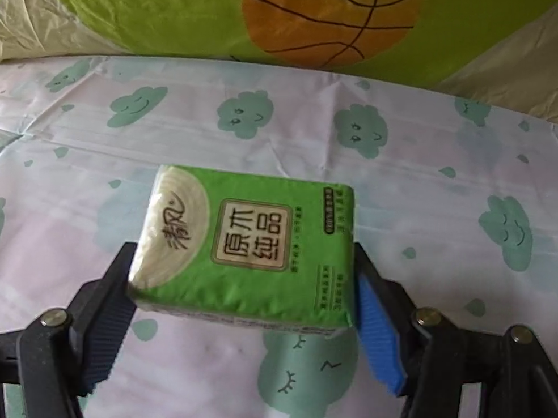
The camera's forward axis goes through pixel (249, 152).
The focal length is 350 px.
**Where is the green tissue pack located with respect to the camera? Answer as x, y, z in centimetres, with axes x forward, y right, z up.**
[9.8, 0.0, -2.6]

